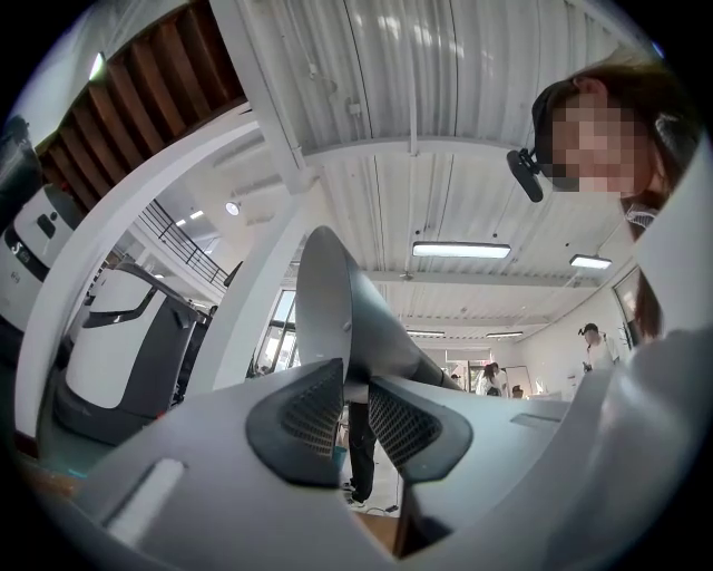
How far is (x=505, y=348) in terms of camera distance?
14.630 ft

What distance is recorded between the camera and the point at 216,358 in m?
0.678

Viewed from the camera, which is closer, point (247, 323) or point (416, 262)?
point (247, 323)

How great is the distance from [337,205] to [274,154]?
90.0 centimetres

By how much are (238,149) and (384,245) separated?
5.150 m

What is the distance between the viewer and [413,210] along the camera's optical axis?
5.811 ft

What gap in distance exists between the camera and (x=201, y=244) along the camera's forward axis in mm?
5273

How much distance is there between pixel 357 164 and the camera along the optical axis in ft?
4.780

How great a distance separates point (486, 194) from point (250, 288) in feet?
7.600

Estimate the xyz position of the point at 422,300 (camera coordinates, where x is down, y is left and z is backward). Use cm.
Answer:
(34.3, -141.2, -341.8)

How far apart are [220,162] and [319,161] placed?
17.411 ft

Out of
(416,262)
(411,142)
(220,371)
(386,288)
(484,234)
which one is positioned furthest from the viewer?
(386,288)

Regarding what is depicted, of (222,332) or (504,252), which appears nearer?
(222,332)

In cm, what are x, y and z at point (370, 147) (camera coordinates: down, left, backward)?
(-111.0, -11.6, -114.4)

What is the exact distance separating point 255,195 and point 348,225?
4531mm

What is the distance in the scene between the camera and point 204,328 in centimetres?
117.2

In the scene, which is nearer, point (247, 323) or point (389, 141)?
point (247, 323)

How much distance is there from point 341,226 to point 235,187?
5.153 meters

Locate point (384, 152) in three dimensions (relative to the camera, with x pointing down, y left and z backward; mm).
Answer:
(-1078, -234, -1155)

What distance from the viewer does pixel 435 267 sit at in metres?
2.542

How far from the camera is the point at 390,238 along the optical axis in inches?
86.95

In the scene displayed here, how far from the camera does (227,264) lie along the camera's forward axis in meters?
6.093

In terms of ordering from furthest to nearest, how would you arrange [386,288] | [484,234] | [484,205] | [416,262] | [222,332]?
[386,288] → [416,262] → [484,234] → [484,205] → [222,332]
